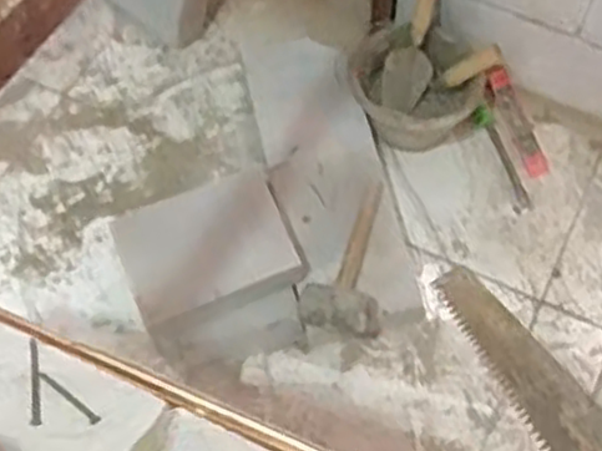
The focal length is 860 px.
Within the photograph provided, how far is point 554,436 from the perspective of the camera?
59.2 cm

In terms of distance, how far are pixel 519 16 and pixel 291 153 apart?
46.2cm

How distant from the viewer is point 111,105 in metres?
1.649

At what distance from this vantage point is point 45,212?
1.554 metres

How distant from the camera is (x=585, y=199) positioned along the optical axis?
152.2 centimetres

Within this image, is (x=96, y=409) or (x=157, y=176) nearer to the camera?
(x=96, y=409)

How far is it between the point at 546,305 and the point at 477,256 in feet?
0.480

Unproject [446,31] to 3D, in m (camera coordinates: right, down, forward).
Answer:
(0.259, -0.345, 1.503)

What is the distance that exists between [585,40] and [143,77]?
820 millimetres

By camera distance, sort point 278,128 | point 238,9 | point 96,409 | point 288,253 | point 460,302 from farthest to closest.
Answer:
point 238,9 → point 278,128 → point 288,253 → point 460,302 → point 96,409

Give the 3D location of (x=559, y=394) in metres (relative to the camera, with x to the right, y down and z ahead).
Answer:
(0.183, 0.120, 0.600)

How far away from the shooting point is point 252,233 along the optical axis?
1.366 m

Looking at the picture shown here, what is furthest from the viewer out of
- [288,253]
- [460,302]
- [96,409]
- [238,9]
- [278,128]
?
[238,9]

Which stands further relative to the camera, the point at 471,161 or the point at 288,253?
the point at 471,161

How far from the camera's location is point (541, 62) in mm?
1516

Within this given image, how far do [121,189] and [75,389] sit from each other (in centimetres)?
108.5

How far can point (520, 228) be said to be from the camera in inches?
59.34

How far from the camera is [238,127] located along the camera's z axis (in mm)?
1616

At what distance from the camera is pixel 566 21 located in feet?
4.676

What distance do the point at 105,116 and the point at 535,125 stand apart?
2.658 feet

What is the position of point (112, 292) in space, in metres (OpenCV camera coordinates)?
(-0.321, 0.114, 1.500)

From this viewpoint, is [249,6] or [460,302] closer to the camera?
[460,302]

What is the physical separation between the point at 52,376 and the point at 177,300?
2.677 feet
